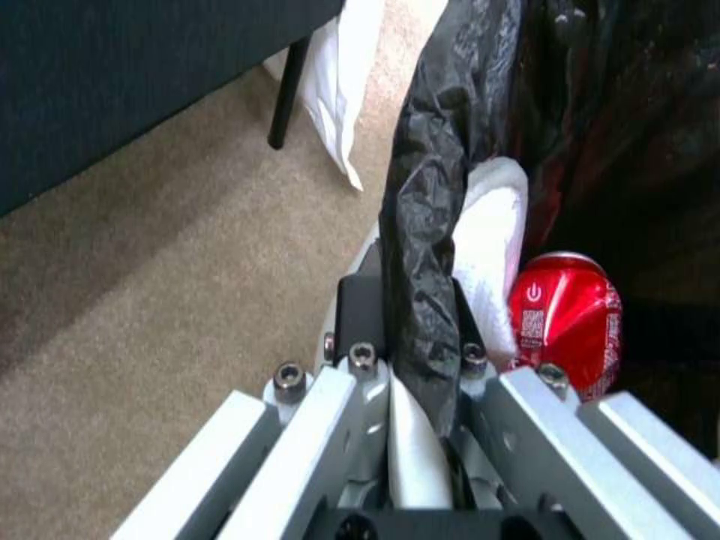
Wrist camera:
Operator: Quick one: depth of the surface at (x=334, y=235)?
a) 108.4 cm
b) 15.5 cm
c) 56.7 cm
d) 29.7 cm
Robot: c
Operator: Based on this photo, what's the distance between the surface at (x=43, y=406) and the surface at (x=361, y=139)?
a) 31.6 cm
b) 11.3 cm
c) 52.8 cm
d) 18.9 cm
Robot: c
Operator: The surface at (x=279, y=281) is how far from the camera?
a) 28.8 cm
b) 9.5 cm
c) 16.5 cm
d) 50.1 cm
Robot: d
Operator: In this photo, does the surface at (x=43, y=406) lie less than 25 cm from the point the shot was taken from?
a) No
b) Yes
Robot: a
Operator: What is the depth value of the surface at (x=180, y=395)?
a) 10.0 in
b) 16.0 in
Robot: b
